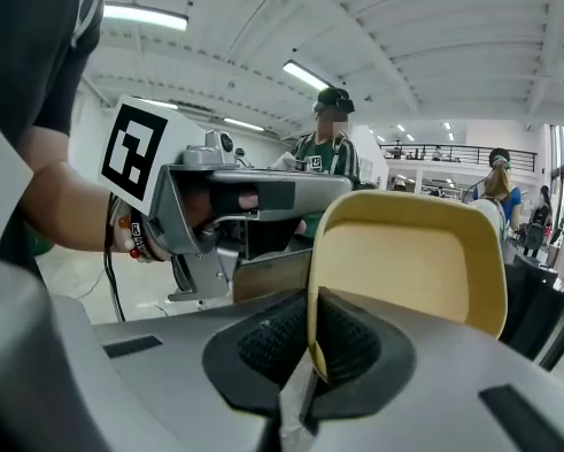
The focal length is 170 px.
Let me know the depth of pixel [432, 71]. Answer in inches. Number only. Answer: 54.8
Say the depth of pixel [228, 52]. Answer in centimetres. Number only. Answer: 215.0
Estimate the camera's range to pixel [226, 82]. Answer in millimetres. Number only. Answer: 3188
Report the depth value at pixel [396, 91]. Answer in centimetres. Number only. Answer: 224.0
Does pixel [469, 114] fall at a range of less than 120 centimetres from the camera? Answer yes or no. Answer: no
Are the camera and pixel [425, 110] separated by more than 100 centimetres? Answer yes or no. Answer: yes
